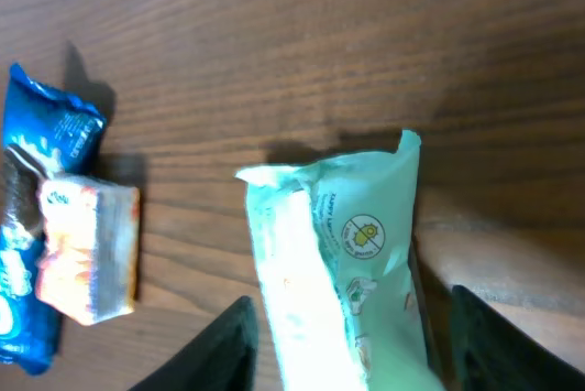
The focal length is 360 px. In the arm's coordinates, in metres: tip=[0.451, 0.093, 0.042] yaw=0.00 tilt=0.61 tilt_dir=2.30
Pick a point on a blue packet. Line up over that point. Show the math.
Blue packet: at (54, 125)
Spot straight below the gripper: (352, 315)
Error right in the picture ≈ -0.190 m
Error up in the picture ≈ 0.072 m
Picture right, in the arm's axes = (cos(yaw), sin(yaw)) = (cos(0.00), sin(0.00)) = (1.000, 0.000)
Picture up, in the arm's axes = (-sin(yaw), cos(yaw)) = (0.000, 1.000)
Move = error right * picture right + error up * picture up = -0.190 * (1.000, 0.000) + 0.072 * (0.000, 1.000) = (-0.190, 0.072) m
Goal = tip + move = (0.451, 0.093) + (-0.190, 0.072) = (0.261, 0.165) m
Distance to move = sqrt((-0.190)^2 + 0.072^2) = 0.203 m
Lined up to begin with (within 0.02 m)? 0.203 >= 0.02, so no
